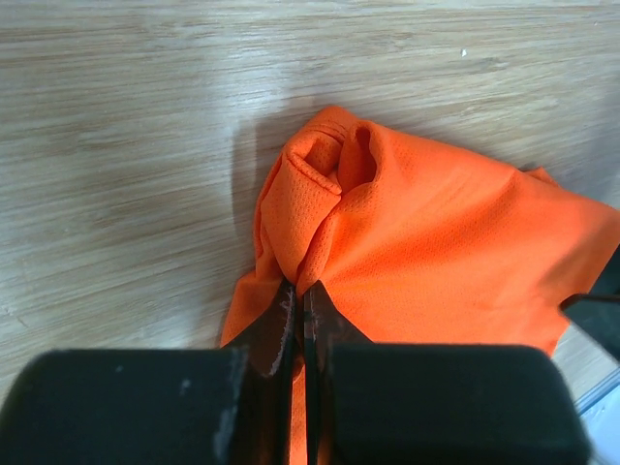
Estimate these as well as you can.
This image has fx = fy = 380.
Is the gap between the fingertips and the orange cloth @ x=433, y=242 smaller than 10 cm? Write 1 for yes and 0 for no.
1
